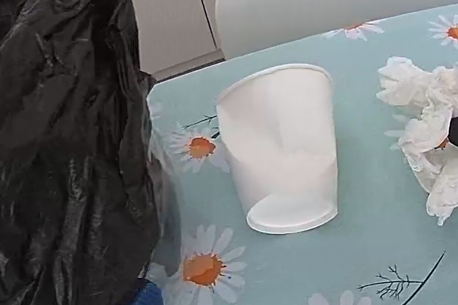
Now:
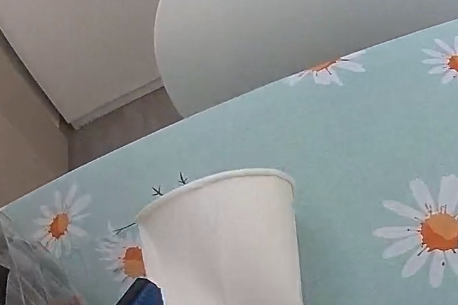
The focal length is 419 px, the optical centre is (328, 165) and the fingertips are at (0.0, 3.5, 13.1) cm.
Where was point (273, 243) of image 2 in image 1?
[317, 112]
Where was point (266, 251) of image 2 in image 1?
[312, 117]
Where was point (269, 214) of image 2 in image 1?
[315, 93]
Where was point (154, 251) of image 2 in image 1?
[227, 118]
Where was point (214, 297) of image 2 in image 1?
[271, 142]
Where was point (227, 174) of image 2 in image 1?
[285, 67]
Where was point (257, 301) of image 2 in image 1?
[304, 146]
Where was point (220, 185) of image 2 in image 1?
[280, 73]
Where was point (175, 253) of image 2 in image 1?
[244, 117]
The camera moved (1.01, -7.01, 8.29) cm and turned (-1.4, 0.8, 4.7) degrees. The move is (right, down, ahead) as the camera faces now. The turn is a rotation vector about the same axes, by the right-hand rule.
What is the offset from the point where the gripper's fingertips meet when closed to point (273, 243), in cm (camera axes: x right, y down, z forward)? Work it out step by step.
In image 1: (317, 112)
Lens distortion: small
Without the rotation = (317, 112) rotated by (1.4, -0.8, -4.7) degrees = (306, 103)
Parallax in y = 103 - 243 = -140 px
Pixels from centre = 103 - 165 = -62 px
Depth = (focal length × move down - pixels from centre × move ahead) / parallax = (419 × (-7.01) - (-62) × 8.29) / (-140) = (-2937.19 - (-513.98)) / (-140) = -2423.21 / (-140) = 17.3 cm
Right of the camera = (x - centre x) × depth / focal length = (273 - 328) × 17.3 / 419 = -2.3 cm
Down from the camera = (y - centre y) × depth / focal length = (243 - 165) × 17.3 / 419 = 3.2 cm
Offset = (right, down, depth) - fingertips = (-2.3, 3.2, 17.3) - (0.0, 3.5, 13.1) = (-2.3, -0.3, 4.2) cm
Is that point where the fingertips would close? no
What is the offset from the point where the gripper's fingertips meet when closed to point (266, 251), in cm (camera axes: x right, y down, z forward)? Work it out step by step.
In image 1: (312, 117)
Lens distortion: small
Without the rotation = (312, 117) rotated by (1.4, -0.8, -4.7) degrees = (302, 108)
Parallax in y = 108 - 251 = -143 px
Pixels from centre = 108 - 165 = -57 px
Depth = (focal length × move down - pixels from centre × move ahead) / parallax = (419 × (-7.01) - (-57) × 8.29) / (-143) = (-2937.19 - (-472.53)) / (-143) = -2464.66 / (-143) = 17.2 cm
Right of the camera = (x - centre x) × depth / focal length = (266 - 328) × 17.2 / 419 = -2.5 cm
Down from the camera = (y - centre y) × depth / focal length = (251 - 165) × 17.2 / 419 = 3.5 cm
Offset = (right, down, depth) - fingertips = (-2.5, 3.5, 17.2) - (0.0, 3.5, 13.1) = (-2.5, 0.0, 4.1) cm
Is that point where the fingertips would close? no
